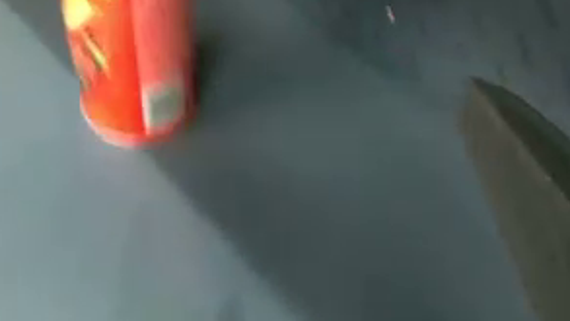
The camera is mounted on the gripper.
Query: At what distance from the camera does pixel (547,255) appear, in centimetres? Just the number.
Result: 10
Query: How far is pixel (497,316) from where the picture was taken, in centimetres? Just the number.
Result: 33
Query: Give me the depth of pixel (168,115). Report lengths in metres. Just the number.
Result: 0.35
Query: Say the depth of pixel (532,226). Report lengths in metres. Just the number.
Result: 0.11
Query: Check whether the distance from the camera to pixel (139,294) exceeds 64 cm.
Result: No.
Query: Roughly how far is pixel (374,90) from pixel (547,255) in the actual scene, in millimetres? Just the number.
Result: 310
